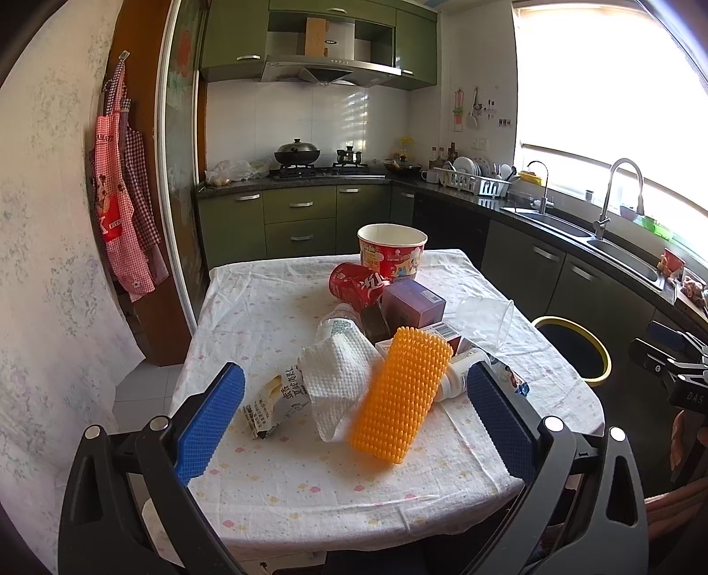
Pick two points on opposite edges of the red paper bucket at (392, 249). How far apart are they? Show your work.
Actual span ≈ 11.9 cm
Edge pixels: (358, 241), (419, 260)
Span in the image = √((419 − 358)² + (260 − 241)²) = 64 px
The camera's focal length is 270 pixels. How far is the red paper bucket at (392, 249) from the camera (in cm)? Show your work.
Depth = focal length × actual span / span in the image = 270 × 11.9 / 64 = 50.2 cm
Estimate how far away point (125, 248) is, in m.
0.777
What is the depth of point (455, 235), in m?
1.300
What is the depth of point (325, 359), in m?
0.250
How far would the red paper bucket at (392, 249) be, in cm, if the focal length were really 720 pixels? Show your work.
Depth = focal length × actual span / span in the image = 720 × 11.9 / 64 = 133.9 cm
